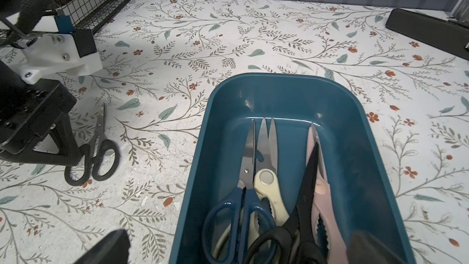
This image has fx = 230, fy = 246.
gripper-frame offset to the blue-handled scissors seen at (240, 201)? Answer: left: 0.1 inches, down: 3.5 inches, forward: 4.1 inches
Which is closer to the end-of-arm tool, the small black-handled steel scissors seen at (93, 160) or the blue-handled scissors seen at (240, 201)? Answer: blue-handled scissors
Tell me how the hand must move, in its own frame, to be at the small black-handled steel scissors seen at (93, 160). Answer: left: 7.2 inches, down: 3.6 inches, forward: 6.6 inches
